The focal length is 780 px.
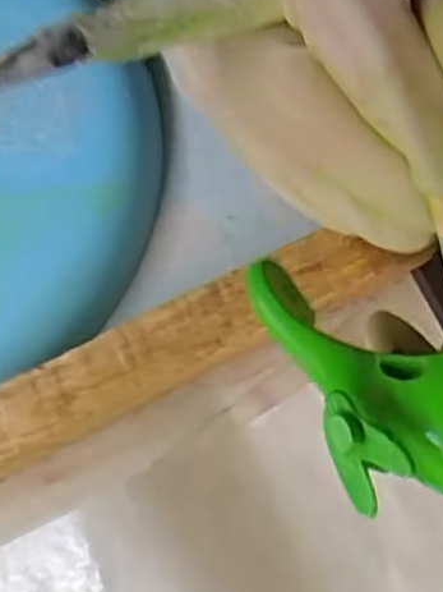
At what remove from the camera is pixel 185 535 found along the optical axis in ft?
0.777

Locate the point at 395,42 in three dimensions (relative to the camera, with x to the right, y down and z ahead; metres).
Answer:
(0.026, -0.038, 0.112)

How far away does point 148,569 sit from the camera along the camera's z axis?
0.232m

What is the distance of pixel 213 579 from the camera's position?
23.5 centimetres

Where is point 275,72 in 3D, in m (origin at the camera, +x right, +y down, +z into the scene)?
(0.009, -0.037, 0.126)

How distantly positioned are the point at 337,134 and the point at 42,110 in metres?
0.167

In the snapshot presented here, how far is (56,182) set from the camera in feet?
0.864

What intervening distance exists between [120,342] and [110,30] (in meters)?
0.125

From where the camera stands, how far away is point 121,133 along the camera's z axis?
0.267 metres

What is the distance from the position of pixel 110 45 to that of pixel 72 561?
0.156m

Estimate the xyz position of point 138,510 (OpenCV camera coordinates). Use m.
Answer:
(-0.021, 0.056, 0.235)

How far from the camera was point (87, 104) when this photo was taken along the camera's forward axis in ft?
0.885

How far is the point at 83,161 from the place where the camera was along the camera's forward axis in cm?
26.5

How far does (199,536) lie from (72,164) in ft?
0.396

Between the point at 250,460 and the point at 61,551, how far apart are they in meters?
0.057

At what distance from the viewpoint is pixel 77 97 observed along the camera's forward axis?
0.271m

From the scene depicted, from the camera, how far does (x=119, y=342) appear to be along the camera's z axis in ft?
0.763
